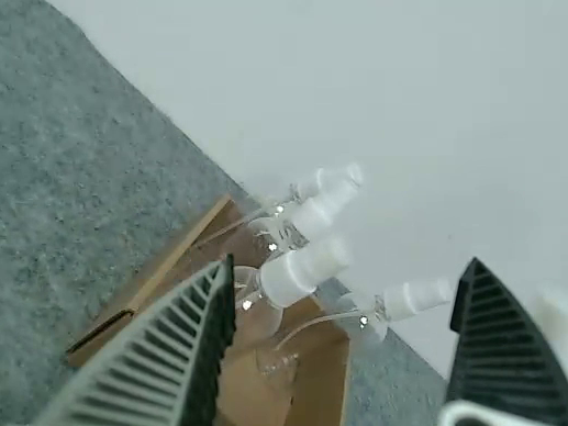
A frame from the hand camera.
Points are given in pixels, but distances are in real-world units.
- What distance separates the spot at [475, 292] from the spot at [363, 7]? Reply in plain English.
- The distance is about 444 mm.
- how far away is the spot at [179, 391] from the camera in this shot
Reply in plain English.
- Looks like 87 mm.
- Quick one: the spot at [363, 7] or the spot at [242, 387], which is farther out from the camera? Reply in plain English.
- My answer is the spot at [363, 7].
- What's the straight distance from the spot at [179, 391] over to the spot at [386, 42]? Reply in plain English.
- About 484 mm.
- What's the distance between the spot at [449, 159] and the spot at [241, 145]? Reply in plain English.
- roughly 240 mm
- I'd like the distance from the camera to the spot at [449, 159]. Reply in plain English.
- Estimated at 561 mm.
- Which has more distance from the camera: the spot at [475, 292] or the spot at [241, 145]? Reply in plain English.
- The spot at [241, 145] is further.
